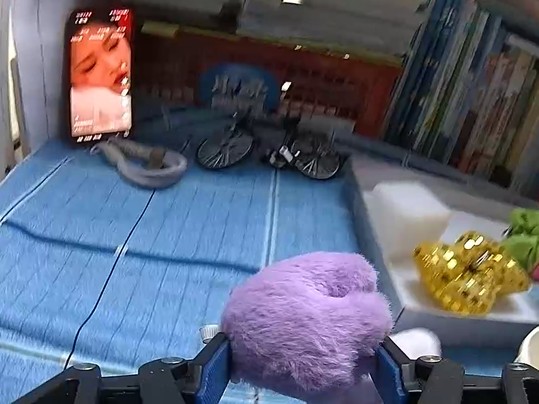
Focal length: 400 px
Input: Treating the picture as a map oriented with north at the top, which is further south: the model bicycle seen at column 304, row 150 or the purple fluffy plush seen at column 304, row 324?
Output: the purple fluffy plush
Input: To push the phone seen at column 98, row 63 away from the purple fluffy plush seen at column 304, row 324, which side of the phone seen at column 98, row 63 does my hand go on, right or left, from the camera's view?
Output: right
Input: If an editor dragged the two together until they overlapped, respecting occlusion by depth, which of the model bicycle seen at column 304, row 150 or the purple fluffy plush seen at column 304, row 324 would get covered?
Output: the model bicycle
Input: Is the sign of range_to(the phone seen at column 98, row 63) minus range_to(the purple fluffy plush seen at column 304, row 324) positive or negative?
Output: positive
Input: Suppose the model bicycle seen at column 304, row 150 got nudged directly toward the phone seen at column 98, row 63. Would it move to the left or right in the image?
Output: left
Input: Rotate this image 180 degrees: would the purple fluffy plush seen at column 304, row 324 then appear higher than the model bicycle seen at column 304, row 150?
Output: yes
